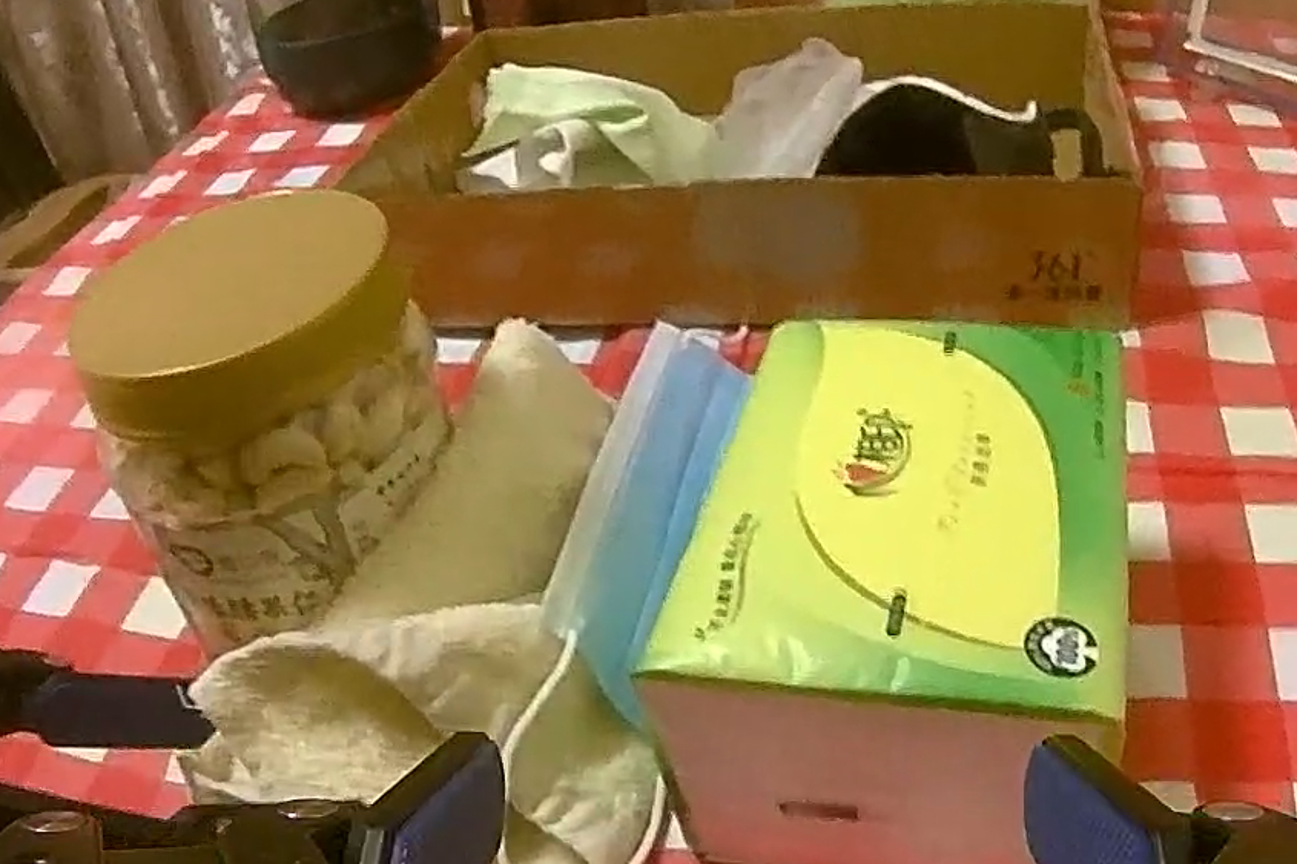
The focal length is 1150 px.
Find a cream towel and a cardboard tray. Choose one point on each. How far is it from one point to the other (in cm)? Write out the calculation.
Cream towel: at (438, 640), depth ≈ 25.2 cm
Cardboard tray: at (728, 252), depth ≈ 42.9 cm
Difference across the image ≈ 13.6 cm
Depth difference = 42.9 − 25.2 = 17.7 cm
Straight-line distance = √(difference across the image² + depth difference²) = √(13.6² + 17.7²) = 22.3 cm
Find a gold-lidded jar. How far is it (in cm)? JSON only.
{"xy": [249, 356], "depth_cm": 24.0}
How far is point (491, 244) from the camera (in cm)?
44.2
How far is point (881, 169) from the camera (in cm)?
44.1
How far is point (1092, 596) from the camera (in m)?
0.22
